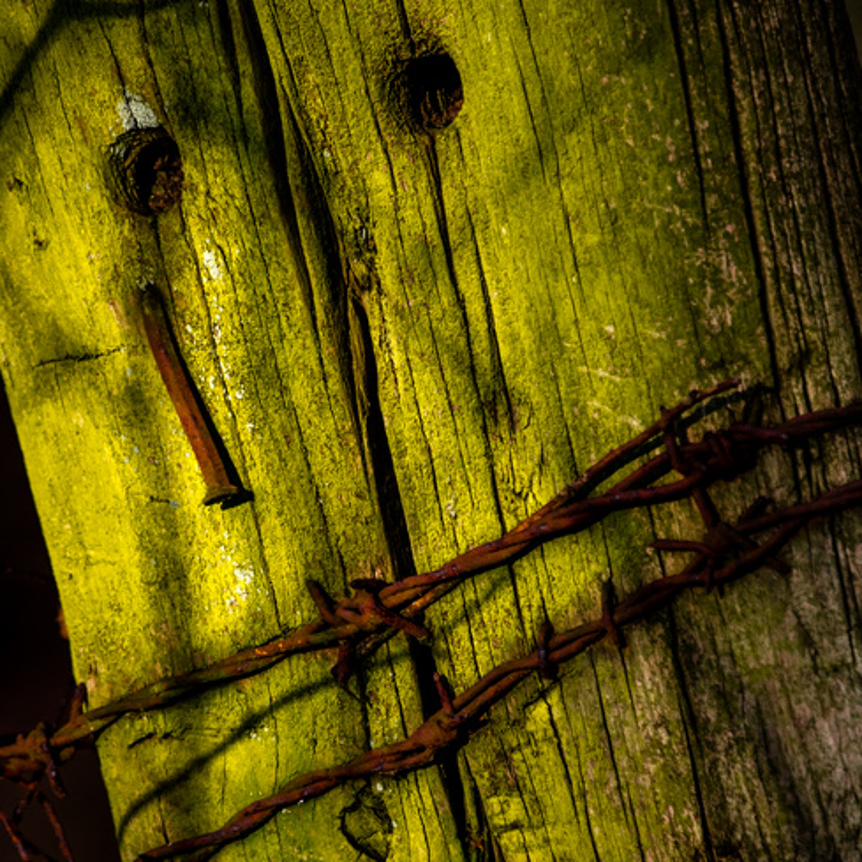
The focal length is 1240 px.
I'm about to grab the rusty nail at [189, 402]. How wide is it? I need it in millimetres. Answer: 4 mm, roughly.
